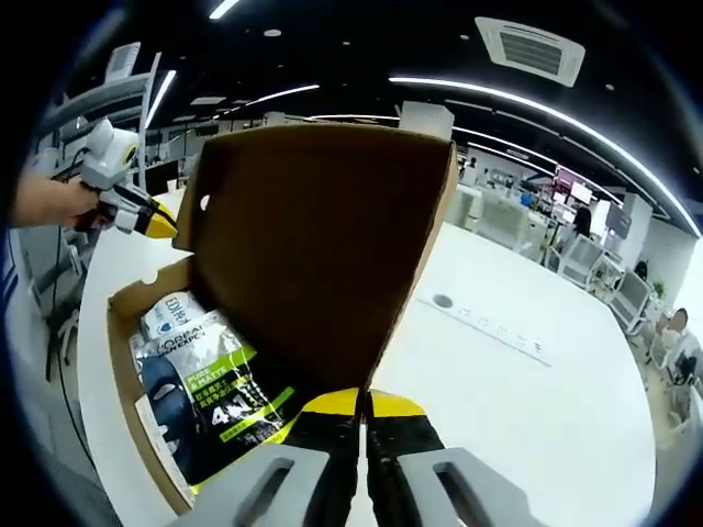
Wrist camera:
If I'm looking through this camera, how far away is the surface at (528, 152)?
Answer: approx. 4310mm
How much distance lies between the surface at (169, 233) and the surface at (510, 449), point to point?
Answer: approx. 496mm
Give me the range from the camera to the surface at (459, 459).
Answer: approx. 49mm
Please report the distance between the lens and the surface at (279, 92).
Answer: approx. 4134mm
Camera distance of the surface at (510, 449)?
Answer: approx. 176mm
